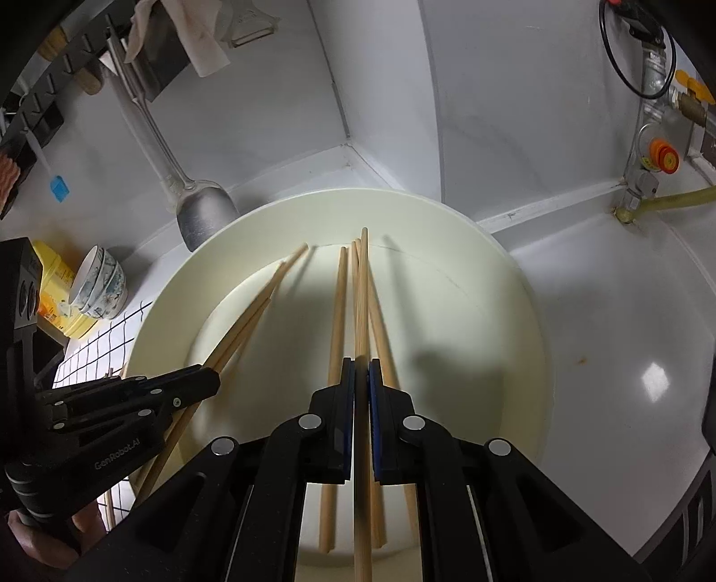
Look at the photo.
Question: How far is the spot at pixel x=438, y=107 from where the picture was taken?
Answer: ~130 millimeters

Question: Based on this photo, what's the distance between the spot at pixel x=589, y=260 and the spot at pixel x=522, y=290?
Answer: ~179 millimeters

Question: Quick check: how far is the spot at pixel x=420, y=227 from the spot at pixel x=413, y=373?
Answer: ~107 millimeters

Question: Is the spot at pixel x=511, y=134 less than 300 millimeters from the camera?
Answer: yep

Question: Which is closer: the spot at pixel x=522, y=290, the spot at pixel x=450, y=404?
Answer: the spot at pixel x=522, y=290

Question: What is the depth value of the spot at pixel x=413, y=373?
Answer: ~176 millimeters

